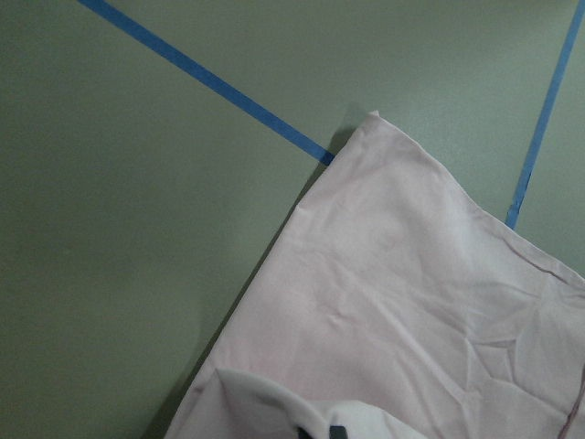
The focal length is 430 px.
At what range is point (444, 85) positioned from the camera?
13.48 inches

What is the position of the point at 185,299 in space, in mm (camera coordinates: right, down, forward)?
(-63, 45, 249)

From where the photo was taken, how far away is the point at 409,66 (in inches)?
13.17

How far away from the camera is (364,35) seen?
0.327m

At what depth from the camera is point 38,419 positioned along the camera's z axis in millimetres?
217

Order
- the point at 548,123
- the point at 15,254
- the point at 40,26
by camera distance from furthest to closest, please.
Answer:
the point at 548,123 > the point at 40,26 > the point at 15,254

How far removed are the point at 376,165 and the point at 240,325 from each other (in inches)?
5.74

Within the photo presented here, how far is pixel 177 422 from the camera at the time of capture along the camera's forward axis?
9.27 inches

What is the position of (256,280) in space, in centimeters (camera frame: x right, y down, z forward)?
(-2.3, 3.6, 26.3)

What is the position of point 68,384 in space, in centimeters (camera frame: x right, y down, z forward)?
(-11.9, 8.6, 22.4)

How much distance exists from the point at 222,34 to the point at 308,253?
160 mm

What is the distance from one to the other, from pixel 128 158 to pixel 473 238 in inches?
9.81

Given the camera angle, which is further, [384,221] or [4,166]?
[384,221]

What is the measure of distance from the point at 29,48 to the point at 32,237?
11.2cm

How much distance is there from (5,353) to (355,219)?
21.6 cm

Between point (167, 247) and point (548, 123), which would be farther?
point (548, 123)

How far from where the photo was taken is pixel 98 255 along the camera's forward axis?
0.786 ft

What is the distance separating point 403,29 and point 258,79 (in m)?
0.135

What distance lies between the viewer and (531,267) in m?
0.334

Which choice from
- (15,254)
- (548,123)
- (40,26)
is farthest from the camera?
(548,123)

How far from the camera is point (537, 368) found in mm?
318

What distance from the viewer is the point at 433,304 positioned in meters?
0.300

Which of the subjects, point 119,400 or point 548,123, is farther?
point 548,123
